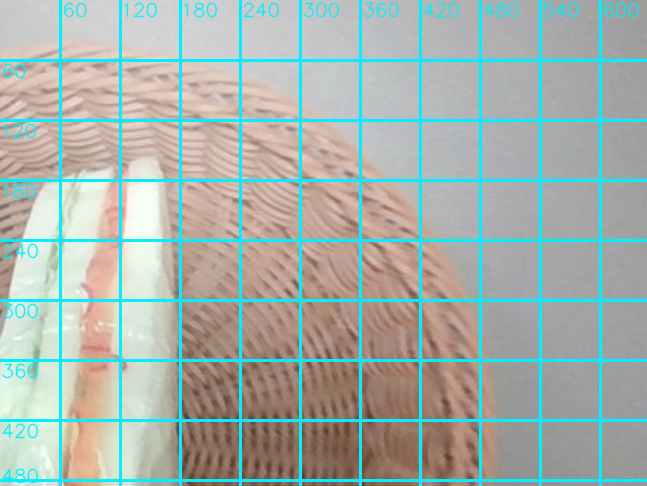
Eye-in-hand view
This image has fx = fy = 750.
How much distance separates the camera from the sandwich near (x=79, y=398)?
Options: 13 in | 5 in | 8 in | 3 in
8 in

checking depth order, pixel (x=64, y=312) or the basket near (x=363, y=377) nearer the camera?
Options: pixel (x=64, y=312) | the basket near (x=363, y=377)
pixel (x=64, y=312)

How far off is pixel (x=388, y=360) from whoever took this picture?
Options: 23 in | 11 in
11 in

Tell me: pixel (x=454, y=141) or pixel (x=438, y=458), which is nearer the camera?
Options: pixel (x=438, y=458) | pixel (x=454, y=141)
pixel (x=438, y=458)

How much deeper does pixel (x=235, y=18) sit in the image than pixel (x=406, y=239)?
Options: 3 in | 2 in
2 in

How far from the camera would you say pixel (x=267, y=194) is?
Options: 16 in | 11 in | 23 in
11 in

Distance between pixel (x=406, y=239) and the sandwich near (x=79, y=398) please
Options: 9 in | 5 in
5 in

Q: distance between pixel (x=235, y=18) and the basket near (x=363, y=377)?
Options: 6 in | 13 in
6 in

